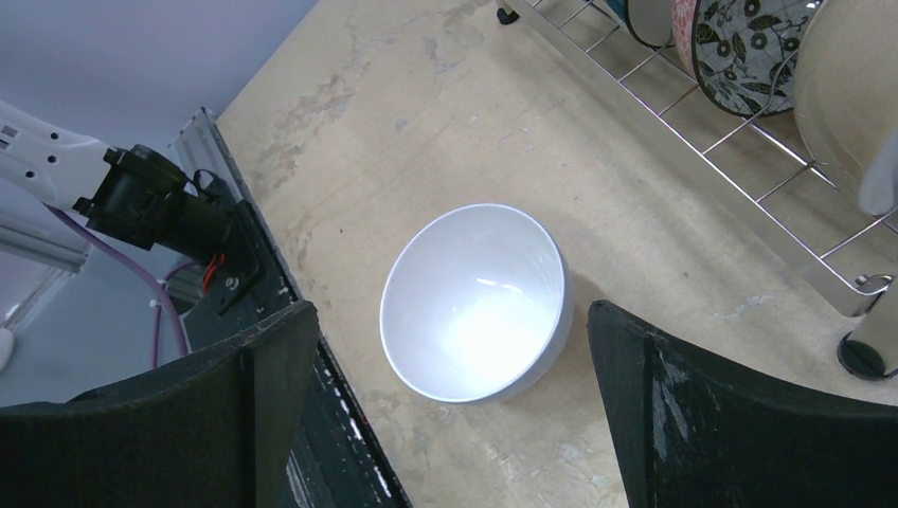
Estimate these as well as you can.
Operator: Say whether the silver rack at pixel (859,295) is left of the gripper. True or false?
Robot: false
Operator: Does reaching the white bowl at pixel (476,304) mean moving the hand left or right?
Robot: right
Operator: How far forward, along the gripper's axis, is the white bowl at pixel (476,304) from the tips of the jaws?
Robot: about 9.2 centimeters
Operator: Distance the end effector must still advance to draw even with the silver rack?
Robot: about 1.1 centimeters
